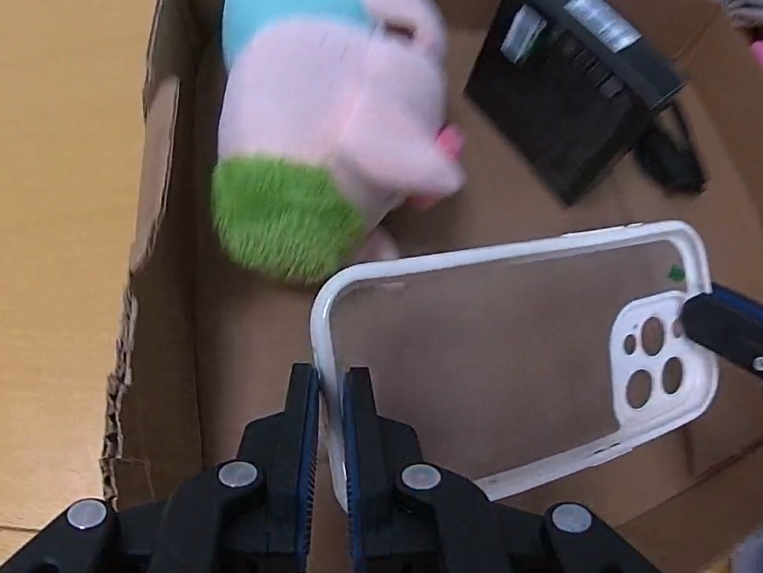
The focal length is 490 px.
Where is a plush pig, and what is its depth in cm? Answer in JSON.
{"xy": [334, 128], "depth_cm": 16.1}
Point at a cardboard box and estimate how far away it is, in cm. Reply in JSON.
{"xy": [210, 339], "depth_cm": 20.8}
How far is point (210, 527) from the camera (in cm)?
6.2
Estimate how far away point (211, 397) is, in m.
0.197
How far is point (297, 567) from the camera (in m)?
0.064
